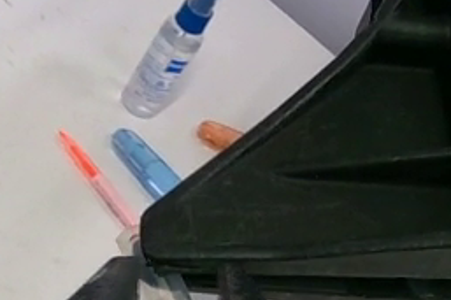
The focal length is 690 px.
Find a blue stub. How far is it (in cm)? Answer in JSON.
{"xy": [146, 160], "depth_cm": 50.3}
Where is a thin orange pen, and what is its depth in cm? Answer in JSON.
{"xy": [93, 174], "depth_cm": 48.5}
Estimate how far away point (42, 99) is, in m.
0.504
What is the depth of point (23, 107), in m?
0.492
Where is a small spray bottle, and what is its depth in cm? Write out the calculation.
Position in the image: (174, 55)
Edge pixels: (157, 35), (193, 56)
Size in the image = √((193 - 157)² + (56 - 35)²) = 42 px
Actual size ≈ 3.0 cm
Distance from the camera = focal length × actual size / size in the image = 690 × 3.0 / 42 = 49.3 cm
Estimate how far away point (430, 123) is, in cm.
16.6
